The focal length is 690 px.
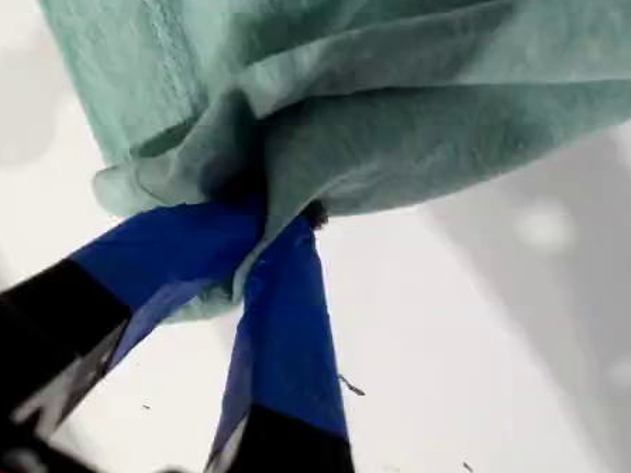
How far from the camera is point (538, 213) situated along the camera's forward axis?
200 millimetres

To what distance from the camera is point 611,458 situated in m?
0.225

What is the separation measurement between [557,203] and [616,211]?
15 mm

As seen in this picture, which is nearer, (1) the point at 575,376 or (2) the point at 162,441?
(1) the point at 575,376

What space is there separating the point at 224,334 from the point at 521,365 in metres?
0.117

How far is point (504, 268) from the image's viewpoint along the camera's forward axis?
0.213m

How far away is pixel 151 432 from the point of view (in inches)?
13.38

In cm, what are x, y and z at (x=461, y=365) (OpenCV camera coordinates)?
(4.9, 4.3, 23.5)

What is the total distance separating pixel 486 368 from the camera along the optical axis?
231 mm

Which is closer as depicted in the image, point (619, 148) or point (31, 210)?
point (619, 148)

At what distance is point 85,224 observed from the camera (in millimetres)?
292

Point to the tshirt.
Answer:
(404, 49)

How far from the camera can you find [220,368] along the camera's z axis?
29.3cm

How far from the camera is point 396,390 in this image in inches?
9.97

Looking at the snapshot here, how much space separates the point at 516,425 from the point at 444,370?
29mm

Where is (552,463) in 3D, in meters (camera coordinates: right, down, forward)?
(0.078, 0.076, 0.236)

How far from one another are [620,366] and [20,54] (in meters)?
0.236
